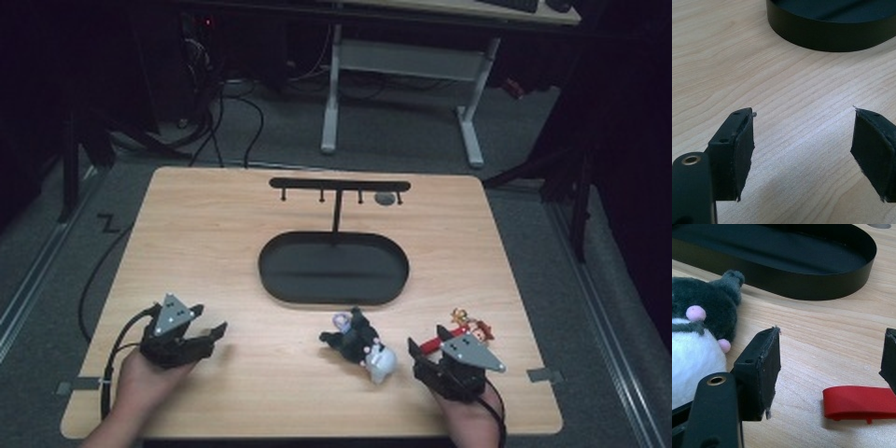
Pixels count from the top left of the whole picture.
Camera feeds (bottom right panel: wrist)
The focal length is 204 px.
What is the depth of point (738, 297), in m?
0.166
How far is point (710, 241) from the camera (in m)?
0.272
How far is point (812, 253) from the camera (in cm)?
27.0
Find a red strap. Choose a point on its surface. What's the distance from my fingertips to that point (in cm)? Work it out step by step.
Where the fingertips would meet: pixel (830, 347), depth ≈ 11.2 cm
Red strap: pixel (860, 403), depth ≈ 11.9 cm
Ahead = object depth − fingertip depth = 11.9 − 11.2 = 0.7 cm
Right of the fingertips ≈ 1.8 cm
Down from the fingertips ≈ 3.3 cm
Total distance = √(ahead² + right² + down²) = √(0.7² + 1.8² + 3.3²) = 3.8 cm
